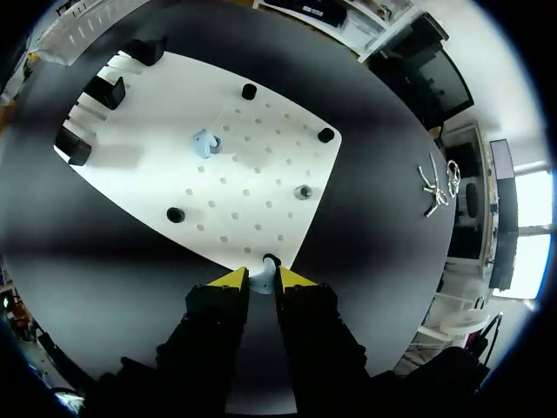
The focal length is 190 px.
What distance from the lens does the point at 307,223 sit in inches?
6.05

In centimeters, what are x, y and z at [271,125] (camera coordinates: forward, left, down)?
(15.1, -0.3, -6.7)

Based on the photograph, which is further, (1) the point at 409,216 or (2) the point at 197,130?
(1) the point at 409,216

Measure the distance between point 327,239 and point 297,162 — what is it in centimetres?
7.6

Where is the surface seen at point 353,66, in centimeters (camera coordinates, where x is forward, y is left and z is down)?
(20.0, -13.0, -20.7)

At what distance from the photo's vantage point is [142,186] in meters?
0.121

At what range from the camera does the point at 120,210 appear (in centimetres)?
12.0

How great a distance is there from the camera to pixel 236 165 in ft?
0.463

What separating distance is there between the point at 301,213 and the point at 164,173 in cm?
11.6

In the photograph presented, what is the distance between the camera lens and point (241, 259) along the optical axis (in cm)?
13.8

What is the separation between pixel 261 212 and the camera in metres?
0.144

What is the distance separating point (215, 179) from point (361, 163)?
153mm

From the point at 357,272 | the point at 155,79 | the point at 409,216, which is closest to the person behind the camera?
the point at 155,79

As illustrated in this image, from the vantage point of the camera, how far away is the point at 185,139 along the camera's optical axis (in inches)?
5.19

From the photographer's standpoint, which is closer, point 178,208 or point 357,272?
point 178,208

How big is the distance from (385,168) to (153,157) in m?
0.247

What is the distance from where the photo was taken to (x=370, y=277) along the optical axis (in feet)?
0.584
